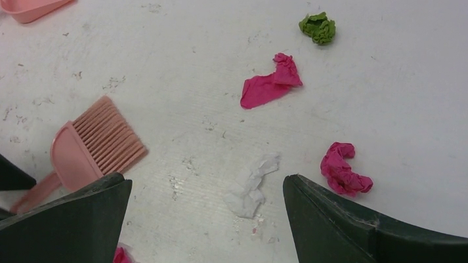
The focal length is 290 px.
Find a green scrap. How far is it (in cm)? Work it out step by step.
Position in the image: (318, 27)
Edge pixels: (306, 15), (331, 39)
Size in the image = sqrt((331 - 306)^2 + (39 - 15)^2) = 35 px
Real size: about 4.5 cm
Distance from the camera = focal length * real size / size in the image = 290 * 4.5 / 35 = 37.3 cm
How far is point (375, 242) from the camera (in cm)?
6.9
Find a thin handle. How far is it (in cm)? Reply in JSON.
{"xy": [37, 194], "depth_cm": 38.1}
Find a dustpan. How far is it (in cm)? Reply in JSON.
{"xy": [25, 2], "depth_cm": 52.5}
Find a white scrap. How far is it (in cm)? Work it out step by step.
Position in the image: (244, 197)
Edge pixels: (234, 212), (275, 152)
Size in the image = sqrt((275 - 234)^2 + (212 - 152)^2) = 73 px
Real size: about 8.2 cm
Distance from the camera = focal length * real size / size in the image = 290 * 8.2 / 73 = 32.6 cm
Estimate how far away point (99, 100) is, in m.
0.413
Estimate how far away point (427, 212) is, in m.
0.277
